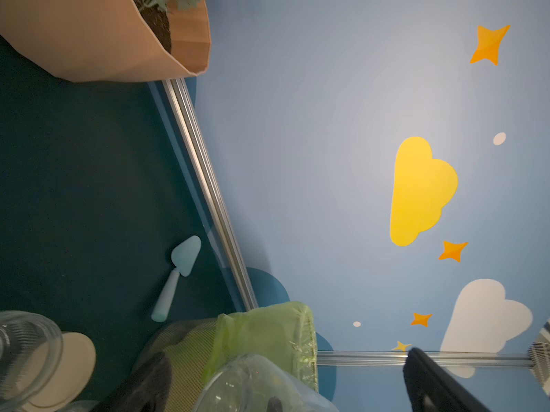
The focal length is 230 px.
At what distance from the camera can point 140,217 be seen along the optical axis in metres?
0.430

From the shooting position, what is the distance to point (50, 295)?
0.949 ft

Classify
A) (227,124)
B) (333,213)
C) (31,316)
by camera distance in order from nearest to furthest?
(31,316)
(227,124)
(333,213)

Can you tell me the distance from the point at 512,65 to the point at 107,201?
669 mm

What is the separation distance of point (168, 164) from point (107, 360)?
1.120 ft

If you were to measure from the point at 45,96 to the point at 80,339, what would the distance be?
0.292m

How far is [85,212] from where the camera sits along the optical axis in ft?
1.117

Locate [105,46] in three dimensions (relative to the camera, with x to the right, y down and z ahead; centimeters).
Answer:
(-17.4, -15.3, 26.1)

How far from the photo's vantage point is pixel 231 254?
630 millimetres

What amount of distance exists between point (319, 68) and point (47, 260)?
1.538 feet

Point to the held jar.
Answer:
(248, 385)

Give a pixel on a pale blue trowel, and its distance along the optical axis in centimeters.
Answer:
[175, 275], 48.8 centimeters

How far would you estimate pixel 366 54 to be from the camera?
0.391m

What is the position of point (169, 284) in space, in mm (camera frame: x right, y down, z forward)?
(-209, 149, 464)

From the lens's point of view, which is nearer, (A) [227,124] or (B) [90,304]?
(B) [90,304]

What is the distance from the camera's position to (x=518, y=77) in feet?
1.213

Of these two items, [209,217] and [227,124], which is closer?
[227,124]

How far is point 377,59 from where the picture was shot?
15.44 inches

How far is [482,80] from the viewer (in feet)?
1.246
